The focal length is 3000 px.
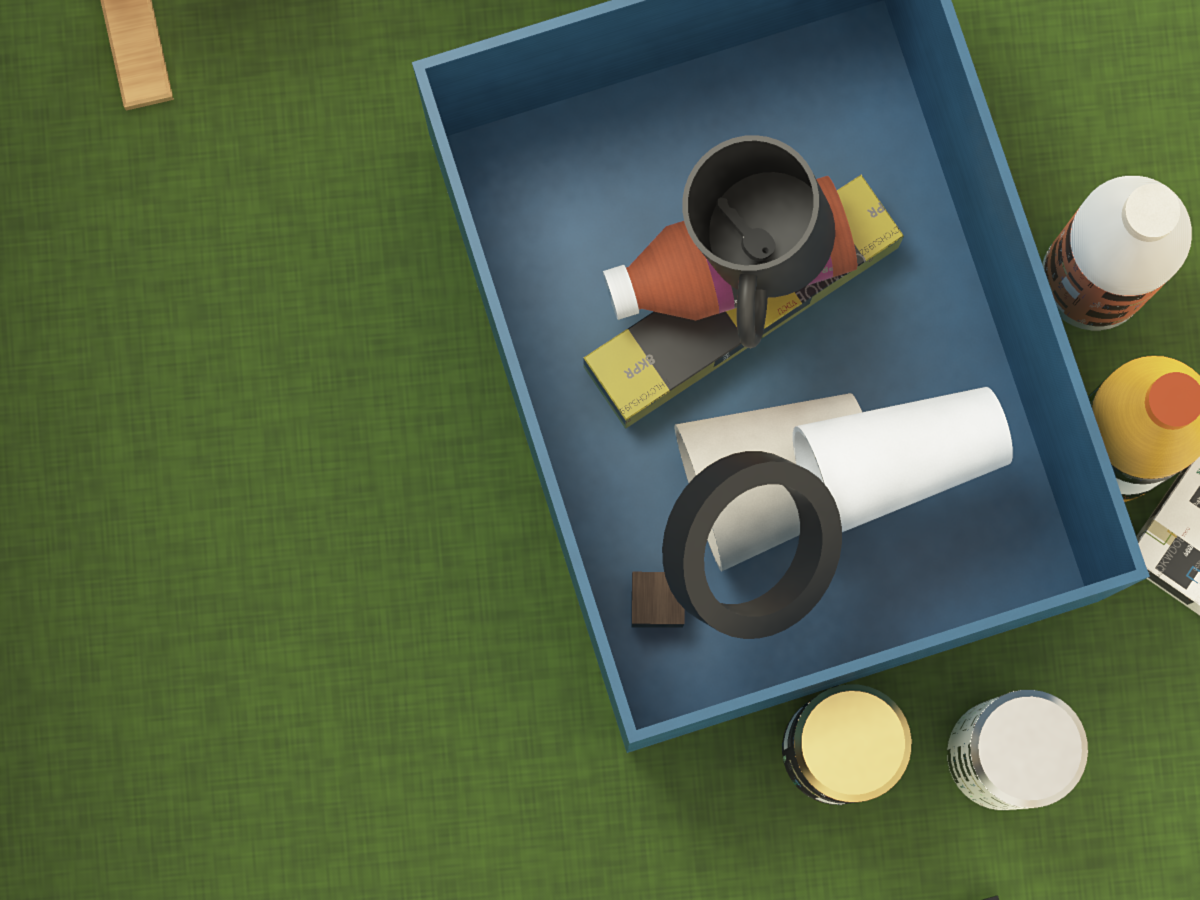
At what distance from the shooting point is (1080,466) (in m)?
1.710

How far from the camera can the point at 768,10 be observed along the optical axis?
70.71 inches

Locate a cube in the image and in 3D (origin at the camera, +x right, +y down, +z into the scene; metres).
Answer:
(654, 602), at (0.032, 0.091, 1.780)

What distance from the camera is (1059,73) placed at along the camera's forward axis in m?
1.857

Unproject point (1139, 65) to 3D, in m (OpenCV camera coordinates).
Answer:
(0.334, -0.238, 1.858)

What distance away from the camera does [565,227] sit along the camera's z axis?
1.841m

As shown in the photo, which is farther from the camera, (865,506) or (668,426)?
(668,426)

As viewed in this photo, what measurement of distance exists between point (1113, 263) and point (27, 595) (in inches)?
26.63

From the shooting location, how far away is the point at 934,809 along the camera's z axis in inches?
70.78

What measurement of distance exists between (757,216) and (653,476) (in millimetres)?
184

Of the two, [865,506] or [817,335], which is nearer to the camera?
[865,506]

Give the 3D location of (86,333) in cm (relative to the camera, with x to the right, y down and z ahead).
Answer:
(-31.5, -7.1, 183.5)

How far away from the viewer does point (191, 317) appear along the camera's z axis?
1.837 metres

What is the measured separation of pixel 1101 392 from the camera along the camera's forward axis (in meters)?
1.689

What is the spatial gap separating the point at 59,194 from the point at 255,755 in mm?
366

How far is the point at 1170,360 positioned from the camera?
5.538 feet

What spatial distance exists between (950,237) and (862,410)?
0.121 meters

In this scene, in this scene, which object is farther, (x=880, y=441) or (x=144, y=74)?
(x=144, y=74)
